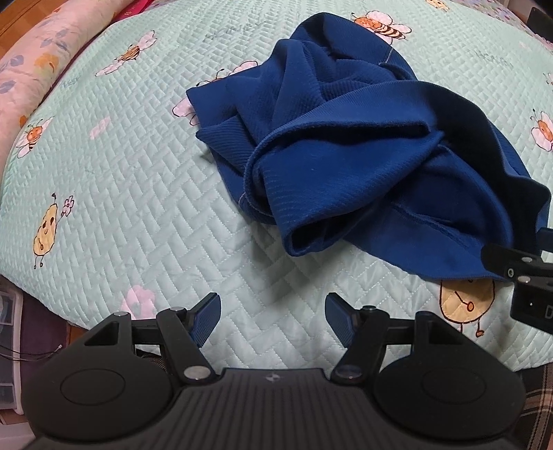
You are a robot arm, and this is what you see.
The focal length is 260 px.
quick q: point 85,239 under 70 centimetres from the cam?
yes
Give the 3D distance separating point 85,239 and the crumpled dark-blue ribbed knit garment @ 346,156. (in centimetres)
33.6 centimetres
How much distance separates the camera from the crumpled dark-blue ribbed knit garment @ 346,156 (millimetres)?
Maybe 149 millimetres.
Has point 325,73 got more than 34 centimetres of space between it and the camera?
no
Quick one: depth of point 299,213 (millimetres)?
Its depth is about 114 millimetres.
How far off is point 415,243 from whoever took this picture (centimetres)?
Approximately 19.7 centimetres.
